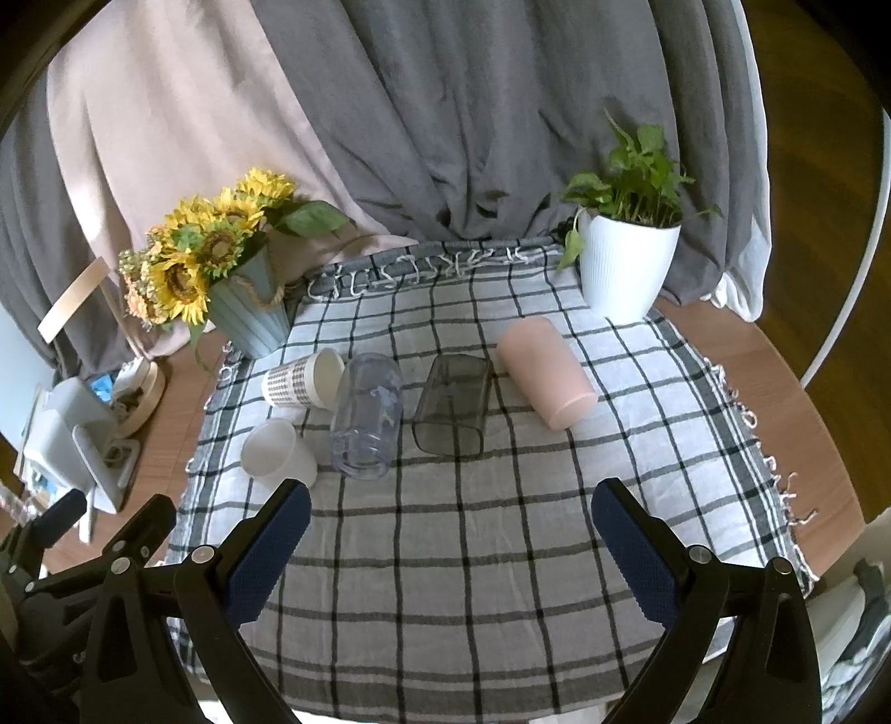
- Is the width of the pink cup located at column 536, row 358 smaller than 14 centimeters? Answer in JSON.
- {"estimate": true}
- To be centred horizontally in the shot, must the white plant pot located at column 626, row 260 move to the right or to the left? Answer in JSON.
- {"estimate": "left"}
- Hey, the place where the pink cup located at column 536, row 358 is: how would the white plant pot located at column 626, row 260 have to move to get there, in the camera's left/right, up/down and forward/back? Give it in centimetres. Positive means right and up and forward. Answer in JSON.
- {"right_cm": -12.6, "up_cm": -12.2, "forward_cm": -2.2}
